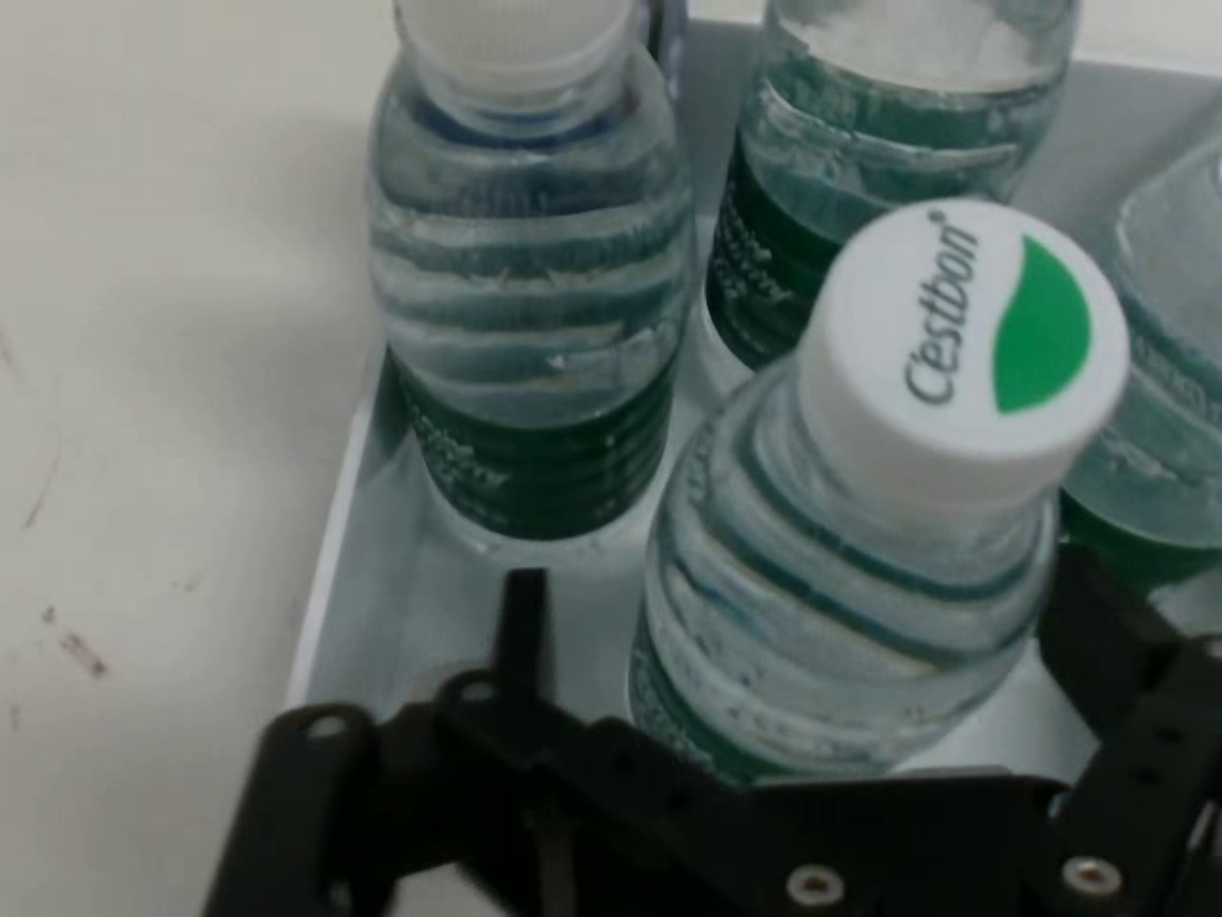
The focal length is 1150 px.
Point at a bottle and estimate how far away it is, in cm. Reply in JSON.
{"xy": [854, 535], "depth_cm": 13.6}
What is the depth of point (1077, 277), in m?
0.12
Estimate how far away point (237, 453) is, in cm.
31.4
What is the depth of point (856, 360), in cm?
11.7
